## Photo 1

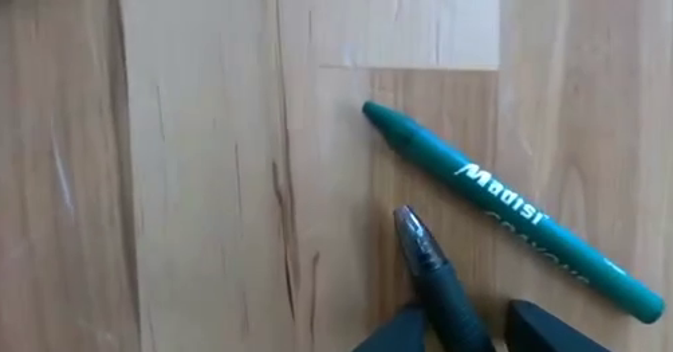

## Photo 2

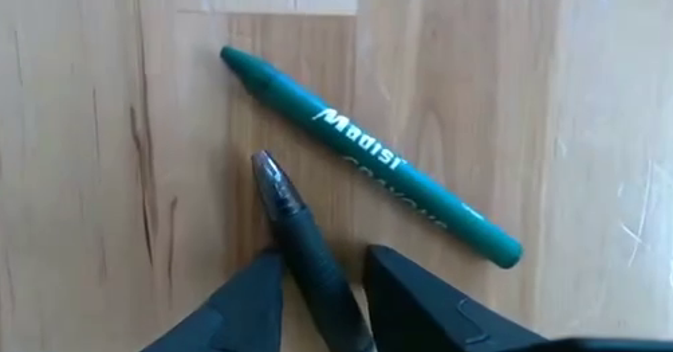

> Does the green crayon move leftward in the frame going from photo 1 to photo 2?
yes
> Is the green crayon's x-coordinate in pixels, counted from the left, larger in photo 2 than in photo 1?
no
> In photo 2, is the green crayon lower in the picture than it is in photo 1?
no
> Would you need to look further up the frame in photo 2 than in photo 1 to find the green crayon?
yes
